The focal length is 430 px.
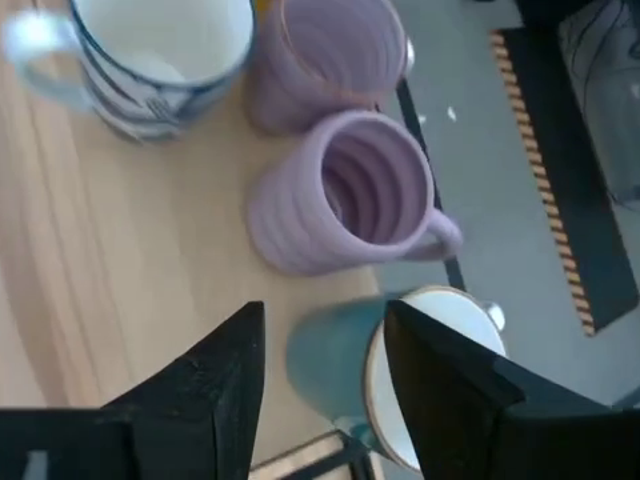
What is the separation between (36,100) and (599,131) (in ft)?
8.621

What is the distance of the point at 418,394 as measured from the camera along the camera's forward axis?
87 mm

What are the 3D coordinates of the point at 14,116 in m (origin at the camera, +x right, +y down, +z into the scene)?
(-0.279, -0.113, 0.374)

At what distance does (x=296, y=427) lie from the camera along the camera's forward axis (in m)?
0.309

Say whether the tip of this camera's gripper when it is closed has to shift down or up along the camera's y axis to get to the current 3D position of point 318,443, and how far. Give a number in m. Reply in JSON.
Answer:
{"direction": "down", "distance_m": 0.130}

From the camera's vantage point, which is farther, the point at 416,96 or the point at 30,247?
the point at 416,96

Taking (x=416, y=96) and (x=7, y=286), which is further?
(x=416, y=96)

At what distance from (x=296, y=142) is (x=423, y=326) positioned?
26.9 cm

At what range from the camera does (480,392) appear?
0.213ft

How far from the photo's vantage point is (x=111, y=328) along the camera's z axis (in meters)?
0.388

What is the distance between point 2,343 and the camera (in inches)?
13.58

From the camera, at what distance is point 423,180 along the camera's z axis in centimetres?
25.4

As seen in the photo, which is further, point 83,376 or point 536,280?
point 536,280

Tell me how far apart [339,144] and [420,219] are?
0.063 meters

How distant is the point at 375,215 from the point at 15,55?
205 mm

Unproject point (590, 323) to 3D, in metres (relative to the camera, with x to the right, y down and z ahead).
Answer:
(1.237, 0.384, 2.069)

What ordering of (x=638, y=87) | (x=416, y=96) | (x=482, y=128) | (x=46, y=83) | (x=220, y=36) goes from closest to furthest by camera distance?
(x=220, y=36)
(x=46, y=83)
(x=416, y=96)
(x=482, y=128)
(x=638, y=87)

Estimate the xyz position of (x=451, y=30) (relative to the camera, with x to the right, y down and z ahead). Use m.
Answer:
(0.567, -0.912, 1.923)

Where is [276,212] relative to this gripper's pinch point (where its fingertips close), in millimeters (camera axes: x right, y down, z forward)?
(-29, -36, 149)

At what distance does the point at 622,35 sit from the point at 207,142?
2.845m

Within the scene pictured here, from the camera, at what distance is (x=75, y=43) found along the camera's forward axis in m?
0.184

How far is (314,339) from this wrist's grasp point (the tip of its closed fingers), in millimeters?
173

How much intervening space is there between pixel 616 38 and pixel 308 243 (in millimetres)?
2856

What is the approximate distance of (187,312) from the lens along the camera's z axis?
284 mm

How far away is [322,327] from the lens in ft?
0.903

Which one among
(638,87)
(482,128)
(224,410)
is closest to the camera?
(224,410)

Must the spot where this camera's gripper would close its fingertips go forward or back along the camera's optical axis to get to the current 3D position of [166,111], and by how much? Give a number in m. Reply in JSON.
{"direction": "forward", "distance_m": 0.103}
